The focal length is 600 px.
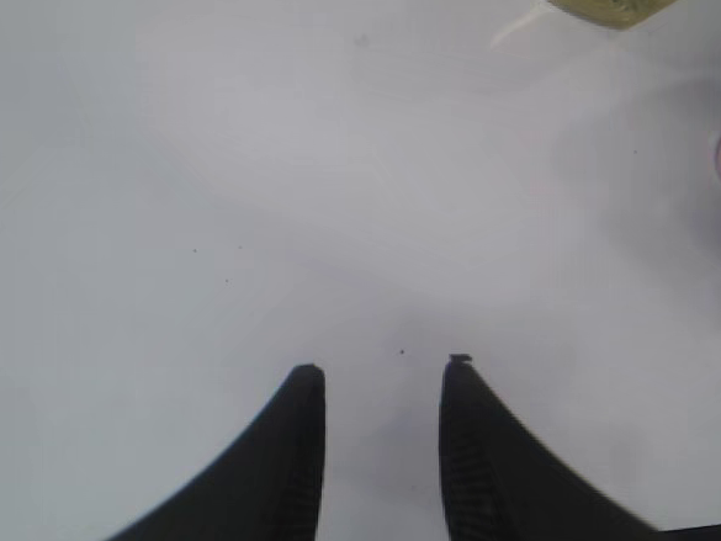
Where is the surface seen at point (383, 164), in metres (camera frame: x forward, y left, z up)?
(0.295, -0.011, 0.052)

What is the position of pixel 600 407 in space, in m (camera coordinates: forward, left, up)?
(0.308, -0.121, -0.069)

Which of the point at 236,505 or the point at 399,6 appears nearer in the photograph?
the point at 236,505

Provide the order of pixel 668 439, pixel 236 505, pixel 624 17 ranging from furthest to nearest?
pixel 668 439 → pixel 624 17 → pixel 236 505

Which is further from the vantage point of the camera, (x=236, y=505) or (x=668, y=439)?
(x=668, y=439)

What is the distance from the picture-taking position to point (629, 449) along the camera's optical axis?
311 millimetres

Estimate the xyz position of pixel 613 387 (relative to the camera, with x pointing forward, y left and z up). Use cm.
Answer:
(30.7, -12.7, -5.9)

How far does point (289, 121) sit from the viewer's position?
0.961 feet

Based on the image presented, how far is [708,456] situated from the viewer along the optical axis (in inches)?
12.26

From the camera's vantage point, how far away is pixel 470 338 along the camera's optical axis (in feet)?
0.998

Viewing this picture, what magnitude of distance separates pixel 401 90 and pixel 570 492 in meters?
0.245

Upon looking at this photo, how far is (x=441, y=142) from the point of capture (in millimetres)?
294

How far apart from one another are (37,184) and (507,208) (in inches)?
8.97

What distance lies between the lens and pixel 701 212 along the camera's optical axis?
0.980 ft

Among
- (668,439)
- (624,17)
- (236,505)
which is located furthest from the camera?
(668,439)

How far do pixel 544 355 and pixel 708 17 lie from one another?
0.183 meters

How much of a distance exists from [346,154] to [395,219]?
0.130ft

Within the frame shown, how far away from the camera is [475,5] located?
28.8 cm

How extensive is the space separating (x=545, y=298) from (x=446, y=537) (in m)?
0.131

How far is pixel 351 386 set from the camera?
1.004 feet

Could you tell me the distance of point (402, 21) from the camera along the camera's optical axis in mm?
288

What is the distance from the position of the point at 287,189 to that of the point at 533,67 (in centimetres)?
13.3
